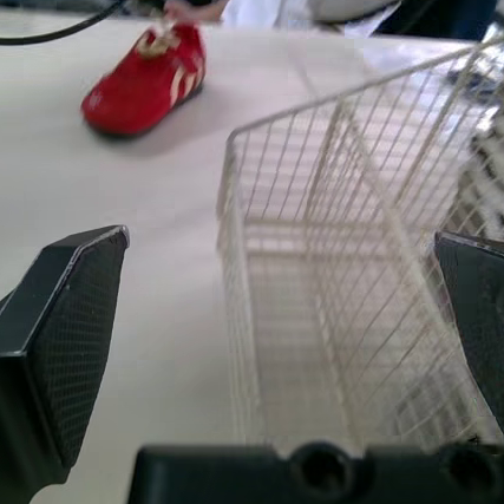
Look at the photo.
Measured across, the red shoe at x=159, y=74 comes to 67 millimeters.
